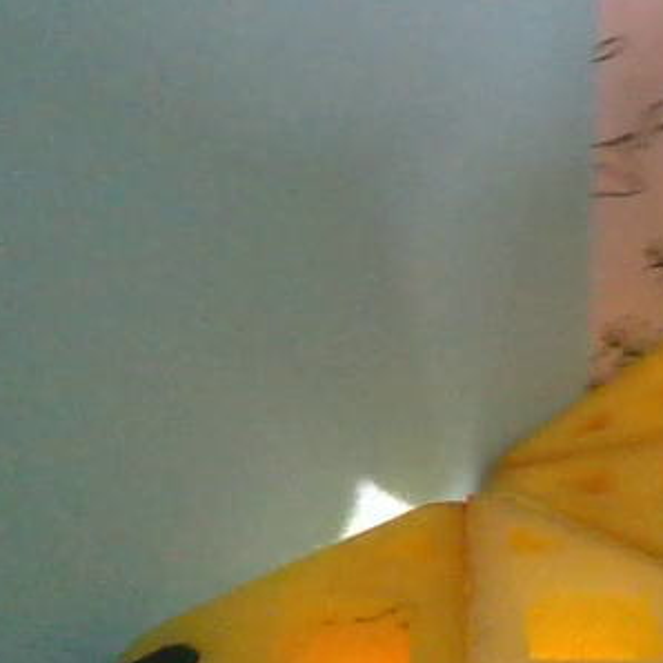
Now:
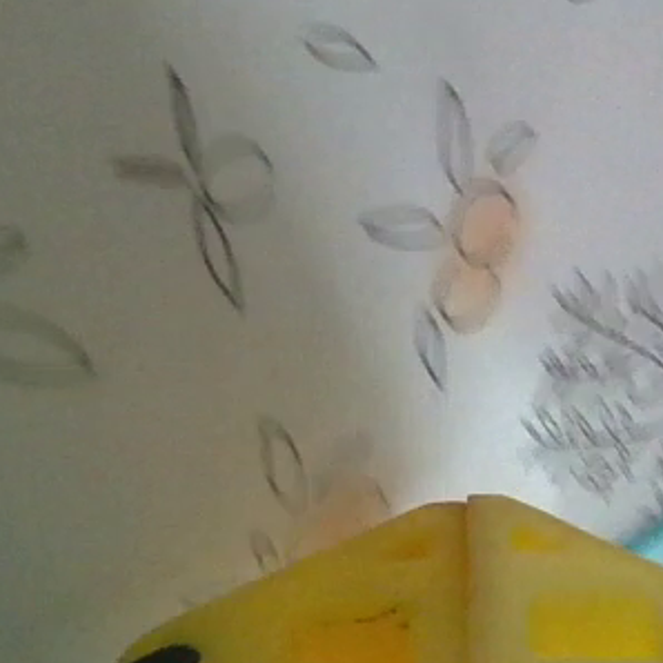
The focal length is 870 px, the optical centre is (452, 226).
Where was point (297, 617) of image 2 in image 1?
on the gripper
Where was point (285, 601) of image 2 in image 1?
on the gripper
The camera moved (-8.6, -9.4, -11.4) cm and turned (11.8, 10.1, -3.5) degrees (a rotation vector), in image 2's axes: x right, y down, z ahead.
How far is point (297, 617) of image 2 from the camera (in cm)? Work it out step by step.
Same point in image 1: it moves with the camera, so can't triangulate
Estimated depth ≈ 7.0 cm
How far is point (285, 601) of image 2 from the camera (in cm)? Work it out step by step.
Same point in image 1: it moves with the camera, so can't triangulate
Estimated depth ≈ 7.1 cm
